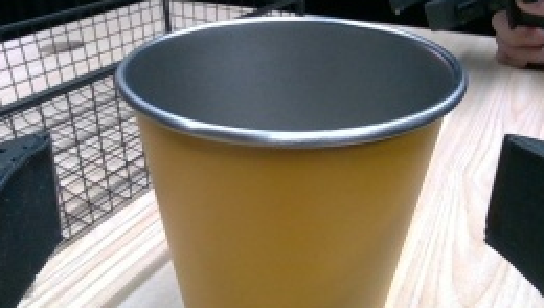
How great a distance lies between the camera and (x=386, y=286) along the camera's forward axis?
13.0 cm

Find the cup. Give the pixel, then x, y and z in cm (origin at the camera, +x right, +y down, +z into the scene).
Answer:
(287, 183), at (0.3, 0.6, 9.1)

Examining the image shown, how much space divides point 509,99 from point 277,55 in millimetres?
274

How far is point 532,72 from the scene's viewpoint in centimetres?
41.5

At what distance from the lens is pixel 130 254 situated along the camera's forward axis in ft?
0.695

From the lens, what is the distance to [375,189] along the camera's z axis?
0.321 ft

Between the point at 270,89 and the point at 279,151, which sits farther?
the point at 270,89

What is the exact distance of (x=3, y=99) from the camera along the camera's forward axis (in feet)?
1.215

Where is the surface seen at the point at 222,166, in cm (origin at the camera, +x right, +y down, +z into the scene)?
(-1.0, 0.2, 9.2)

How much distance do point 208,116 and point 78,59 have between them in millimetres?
364

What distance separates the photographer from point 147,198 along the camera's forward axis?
0.250 meters

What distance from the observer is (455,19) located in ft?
1.121

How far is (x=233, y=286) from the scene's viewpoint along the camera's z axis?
0.113 metres

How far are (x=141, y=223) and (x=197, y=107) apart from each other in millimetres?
107

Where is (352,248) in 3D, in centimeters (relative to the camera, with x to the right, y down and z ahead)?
(1.8, 2.1, 10.6)

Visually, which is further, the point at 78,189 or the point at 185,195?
the point at 78,189

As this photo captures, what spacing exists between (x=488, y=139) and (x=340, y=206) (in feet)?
0.814

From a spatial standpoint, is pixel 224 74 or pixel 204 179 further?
pixel 224 74
